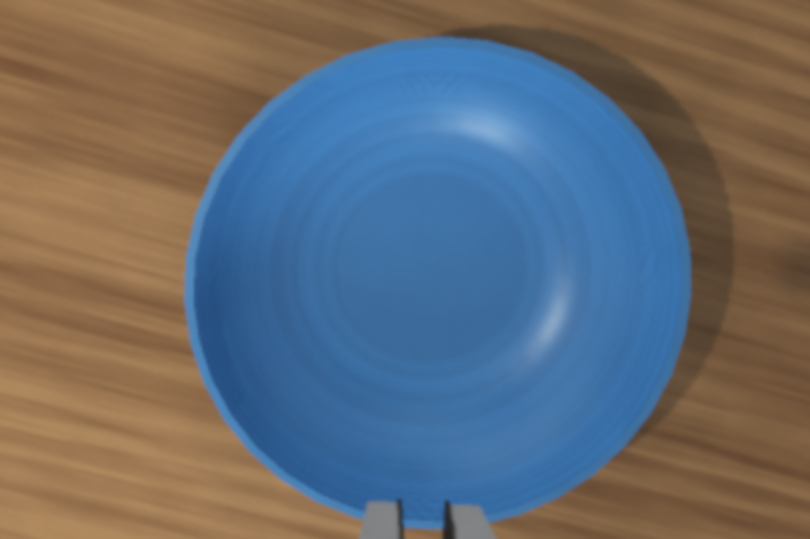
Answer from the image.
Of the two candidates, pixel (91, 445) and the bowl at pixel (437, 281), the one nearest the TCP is the bowl.
